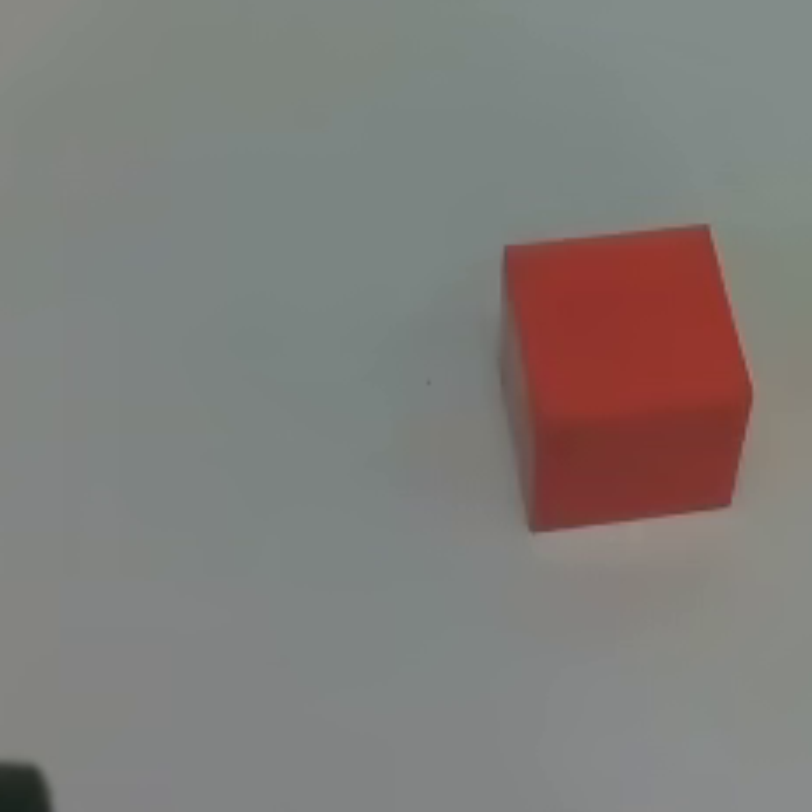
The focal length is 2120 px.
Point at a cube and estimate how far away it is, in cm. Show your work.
Location: (621, 372)
Edges: (610, 236), (645, 518)
Apparent size = sqrt((645 - 610)**2 + (518 - 236)**2) = 284 px
True size ~ 5.4 cm
Depth = focal length * true size / apparent size = 2120 * 5.4 / 284 = 40.3 cm
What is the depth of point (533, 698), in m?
0.384
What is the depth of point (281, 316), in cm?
43.3
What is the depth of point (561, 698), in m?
0.384
